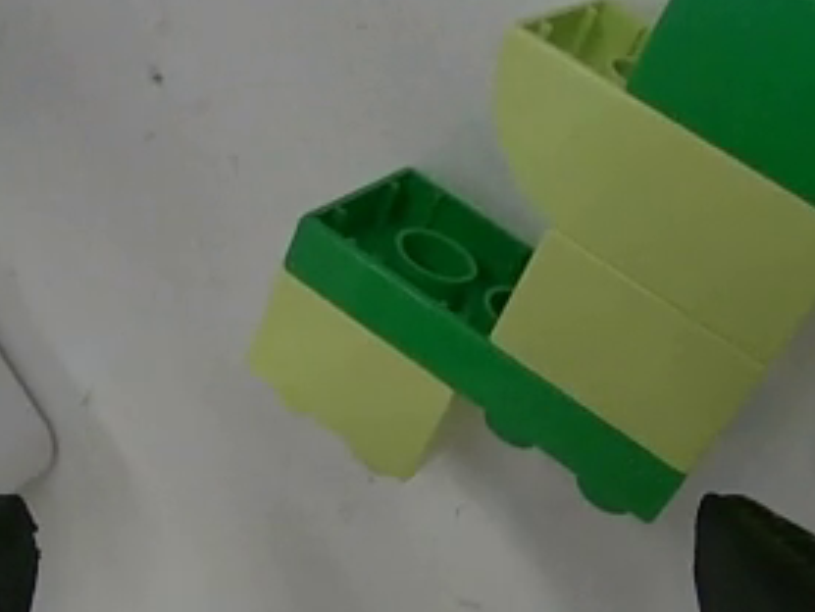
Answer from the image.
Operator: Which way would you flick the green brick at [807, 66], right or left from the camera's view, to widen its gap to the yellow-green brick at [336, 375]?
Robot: Right.
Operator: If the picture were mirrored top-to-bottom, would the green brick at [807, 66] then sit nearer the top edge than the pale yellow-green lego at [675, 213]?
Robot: No.
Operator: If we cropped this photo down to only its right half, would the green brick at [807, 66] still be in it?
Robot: Yes.
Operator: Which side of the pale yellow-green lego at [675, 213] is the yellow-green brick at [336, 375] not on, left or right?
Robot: Right.
